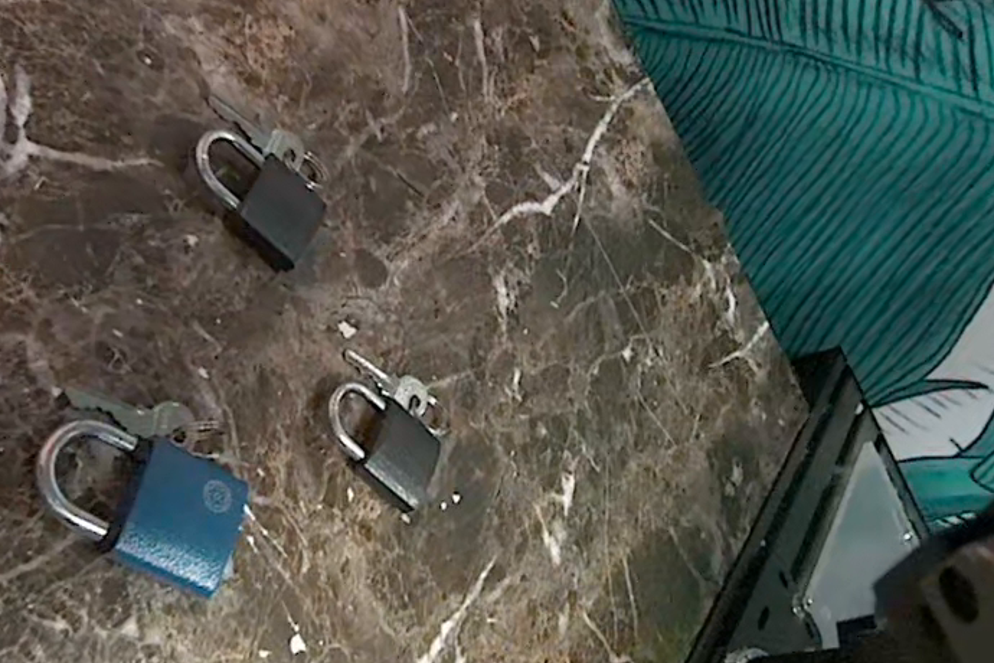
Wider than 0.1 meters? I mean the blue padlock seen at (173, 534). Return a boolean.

False

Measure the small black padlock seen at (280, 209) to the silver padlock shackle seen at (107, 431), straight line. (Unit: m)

0.105 meters

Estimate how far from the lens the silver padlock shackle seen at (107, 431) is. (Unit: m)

0.291 meters

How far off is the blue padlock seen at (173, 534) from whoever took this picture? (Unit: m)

0.294 meters

